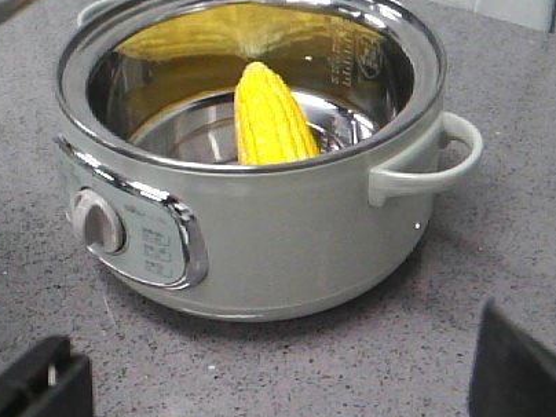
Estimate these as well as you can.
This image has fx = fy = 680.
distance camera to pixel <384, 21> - 46 cm.
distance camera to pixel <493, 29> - 72 cm.
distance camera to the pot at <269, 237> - 36 cm.
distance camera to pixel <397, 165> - 36 cm.
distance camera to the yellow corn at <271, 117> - 44 cm.
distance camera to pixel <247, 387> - 40 cm.
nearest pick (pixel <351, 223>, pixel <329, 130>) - Pixel <351, 223>.
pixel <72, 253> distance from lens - 48 cm.
